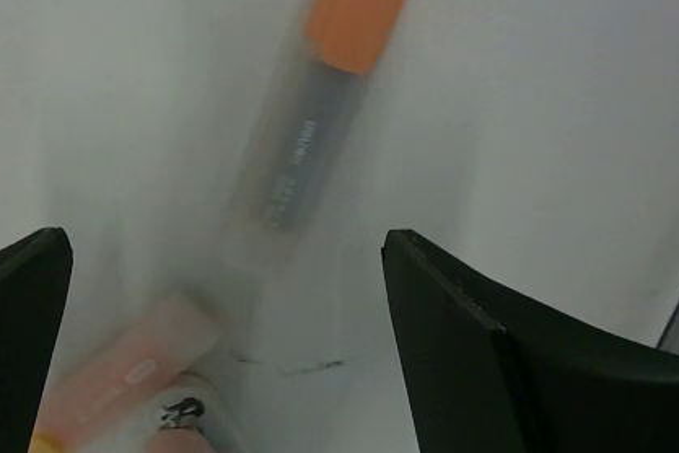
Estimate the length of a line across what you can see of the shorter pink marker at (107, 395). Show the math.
Physical size ≈ 2.2 cm
Edges: (84, 367), (124, 415)
Size in the image = √((124 − 84)² + (415 − 367)²) = 62 px
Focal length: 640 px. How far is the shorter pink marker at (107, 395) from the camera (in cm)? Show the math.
Distance from the camera = focal length × physical size / size in the image = 640 × 2.2 / 62 = 22.7 cm
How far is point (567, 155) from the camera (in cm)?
20.0
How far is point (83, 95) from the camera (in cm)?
19.1
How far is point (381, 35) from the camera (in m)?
0.169
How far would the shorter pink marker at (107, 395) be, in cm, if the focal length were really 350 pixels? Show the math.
Distance from the camera = focal length × physical size / size in the image = 350 × 2.2 / 62 = 12.4 cm
